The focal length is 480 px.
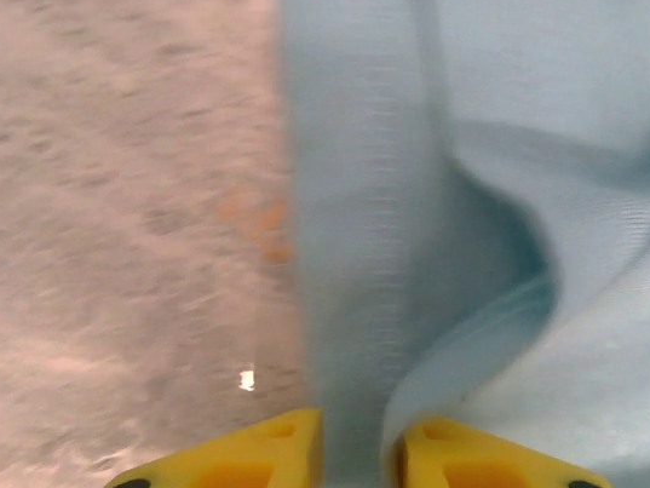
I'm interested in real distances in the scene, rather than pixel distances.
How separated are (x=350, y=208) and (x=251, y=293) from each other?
0.086 ft

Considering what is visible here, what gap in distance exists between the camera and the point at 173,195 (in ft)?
0.307

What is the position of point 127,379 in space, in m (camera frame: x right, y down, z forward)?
(-0.042, 0.029, 0.103)

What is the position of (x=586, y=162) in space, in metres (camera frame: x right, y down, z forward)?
(0.047, -0.015, 0.083)

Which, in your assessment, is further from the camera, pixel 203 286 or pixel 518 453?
pixel 203 286

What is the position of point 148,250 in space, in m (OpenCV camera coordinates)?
(-0.035, 0.001, 0.096)

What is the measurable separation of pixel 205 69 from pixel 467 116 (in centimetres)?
4.8

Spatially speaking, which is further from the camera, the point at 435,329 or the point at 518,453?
the point at 435,329

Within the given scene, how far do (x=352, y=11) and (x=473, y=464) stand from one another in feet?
0.252

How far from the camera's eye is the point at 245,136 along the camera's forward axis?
0.090 m

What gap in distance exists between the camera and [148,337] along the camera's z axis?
0.100 meters

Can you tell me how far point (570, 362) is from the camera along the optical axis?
0.296 ft

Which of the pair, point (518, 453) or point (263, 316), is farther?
point (263, 316)

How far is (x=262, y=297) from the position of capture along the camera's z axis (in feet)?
0.313

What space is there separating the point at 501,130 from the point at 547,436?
0.063 metres

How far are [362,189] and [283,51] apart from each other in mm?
28

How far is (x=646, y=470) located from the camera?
0.306ft

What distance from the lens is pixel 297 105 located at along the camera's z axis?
8.7 cm

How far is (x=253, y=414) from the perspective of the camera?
0.331 feet

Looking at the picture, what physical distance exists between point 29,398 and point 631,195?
0.427ft

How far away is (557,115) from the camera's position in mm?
82
